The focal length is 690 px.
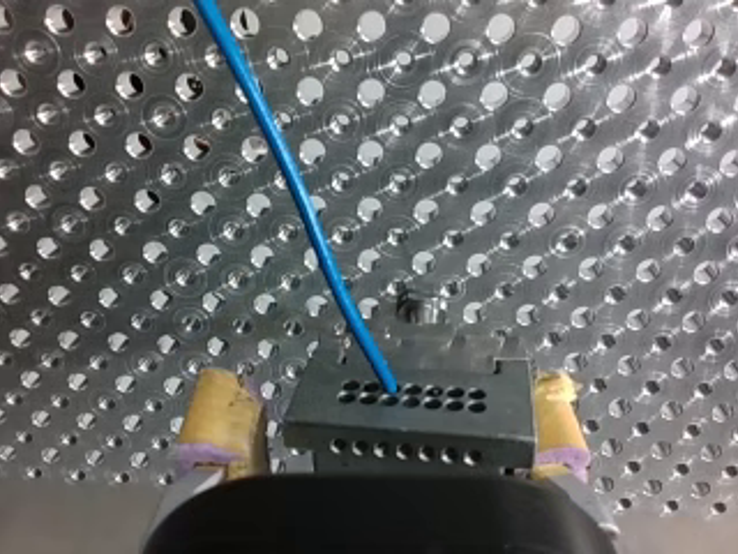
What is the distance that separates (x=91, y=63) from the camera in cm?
23.7

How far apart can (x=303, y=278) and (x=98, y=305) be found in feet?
0.279

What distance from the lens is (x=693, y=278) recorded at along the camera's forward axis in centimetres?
25.9

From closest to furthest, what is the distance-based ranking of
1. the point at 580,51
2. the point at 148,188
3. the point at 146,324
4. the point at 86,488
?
the point at 580,51 < the point at 148,188 < the point at 146,324 < the point at 86,488

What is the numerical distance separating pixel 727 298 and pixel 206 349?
205 mm

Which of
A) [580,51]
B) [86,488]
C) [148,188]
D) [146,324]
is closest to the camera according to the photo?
[580,51]

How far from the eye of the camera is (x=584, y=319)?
0.270 metres

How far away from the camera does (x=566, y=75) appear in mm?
230

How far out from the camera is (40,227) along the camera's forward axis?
0.267m

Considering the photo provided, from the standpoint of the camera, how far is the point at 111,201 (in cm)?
26.1

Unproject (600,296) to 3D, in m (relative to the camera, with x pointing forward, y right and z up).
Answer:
(0.265, 0.088, -0.008)

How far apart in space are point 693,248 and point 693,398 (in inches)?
2.64

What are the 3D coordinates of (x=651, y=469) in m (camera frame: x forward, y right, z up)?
(0.299, 0.122, -0.083)

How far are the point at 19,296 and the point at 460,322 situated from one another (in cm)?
17.7

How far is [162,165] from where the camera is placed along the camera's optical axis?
9.97 inches

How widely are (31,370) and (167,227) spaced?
9.6 centimetres

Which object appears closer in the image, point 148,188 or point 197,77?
point 197,77

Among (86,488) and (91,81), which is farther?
(86,488)

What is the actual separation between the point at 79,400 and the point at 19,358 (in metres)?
0.030

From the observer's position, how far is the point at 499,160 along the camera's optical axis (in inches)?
9.63

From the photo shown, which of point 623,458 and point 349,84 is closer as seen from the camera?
point 349,84

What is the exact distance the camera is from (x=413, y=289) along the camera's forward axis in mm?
269

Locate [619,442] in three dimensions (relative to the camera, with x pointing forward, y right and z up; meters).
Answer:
(0.294, 0.106, -0.070)
